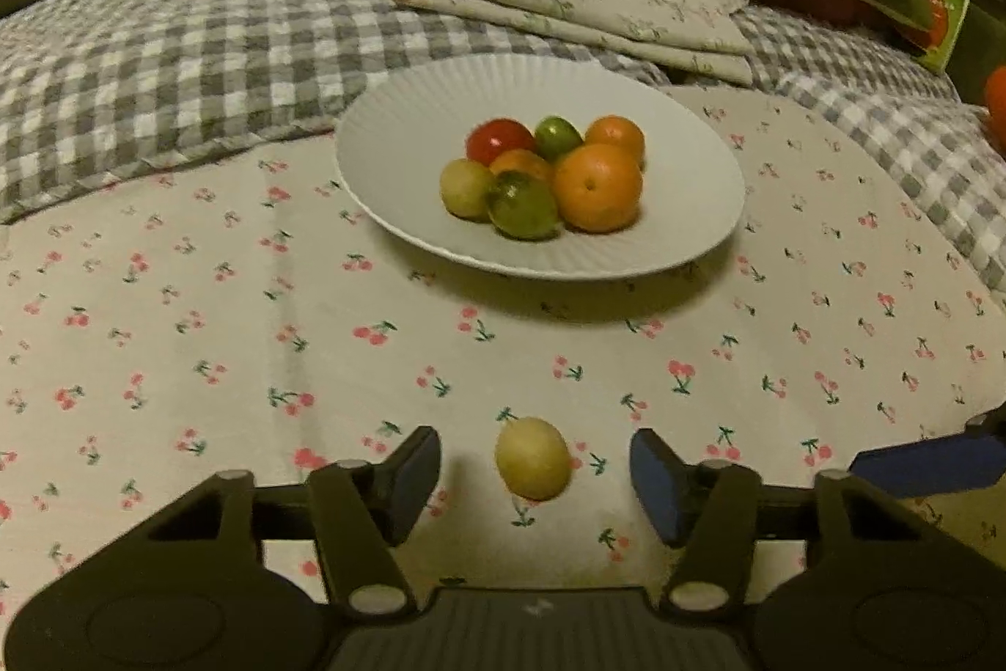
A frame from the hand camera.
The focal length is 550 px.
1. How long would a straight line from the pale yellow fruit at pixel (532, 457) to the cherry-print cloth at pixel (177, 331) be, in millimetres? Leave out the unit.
162
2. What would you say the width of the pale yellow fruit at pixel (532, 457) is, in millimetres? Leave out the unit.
25
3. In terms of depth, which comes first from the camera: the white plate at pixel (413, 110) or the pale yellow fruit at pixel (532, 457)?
pale yellow fruit
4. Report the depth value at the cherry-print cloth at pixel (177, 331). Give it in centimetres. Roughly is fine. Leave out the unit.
20
